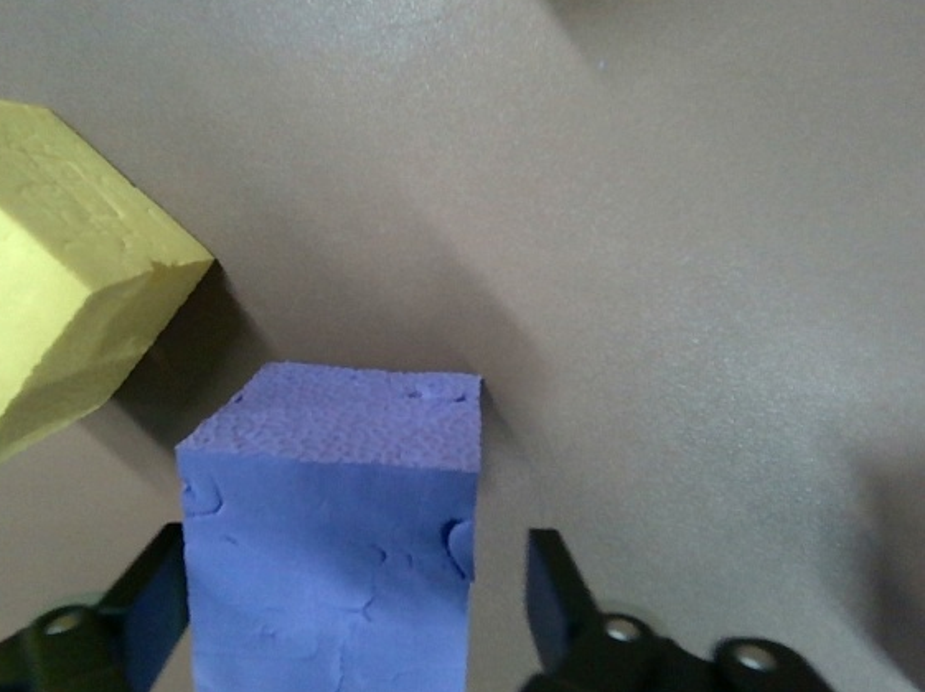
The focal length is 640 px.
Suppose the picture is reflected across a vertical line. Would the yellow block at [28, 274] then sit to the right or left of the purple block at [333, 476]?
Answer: right
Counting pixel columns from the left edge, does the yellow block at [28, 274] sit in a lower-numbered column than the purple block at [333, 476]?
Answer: yes
